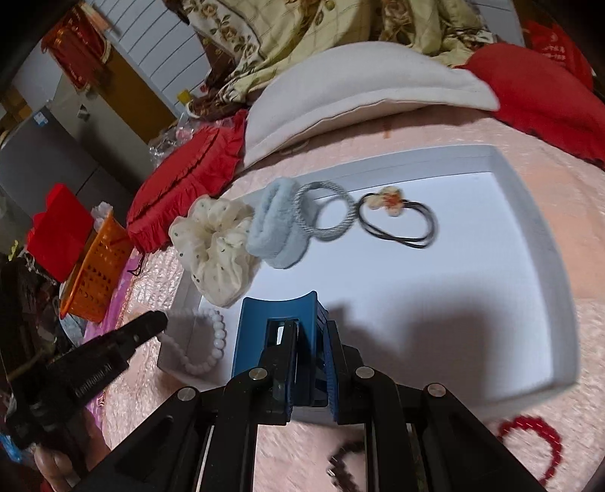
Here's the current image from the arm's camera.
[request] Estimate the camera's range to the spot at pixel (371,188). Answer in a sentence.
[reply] It's roughly 21.4 centimetres from the lens.
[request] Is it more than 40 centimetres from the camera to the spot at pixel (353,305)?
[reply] nope
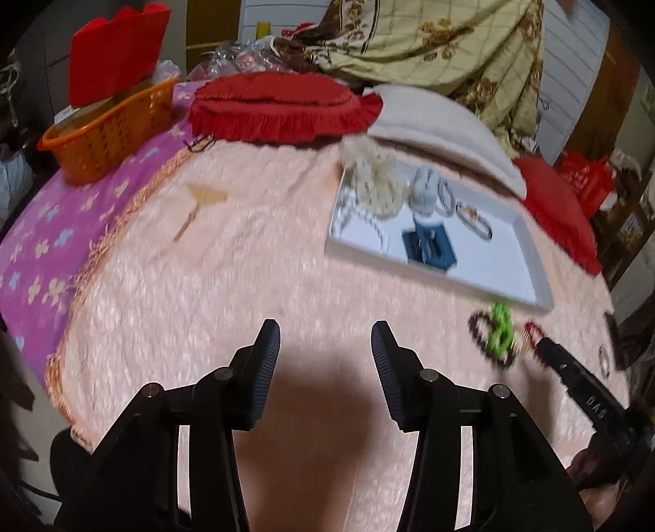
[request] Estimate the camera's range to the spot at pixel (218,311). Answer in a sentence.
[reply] It's roughly 21.1 centimetres from the lens.
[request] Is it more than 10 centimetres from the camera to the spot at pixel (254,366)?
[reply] nope
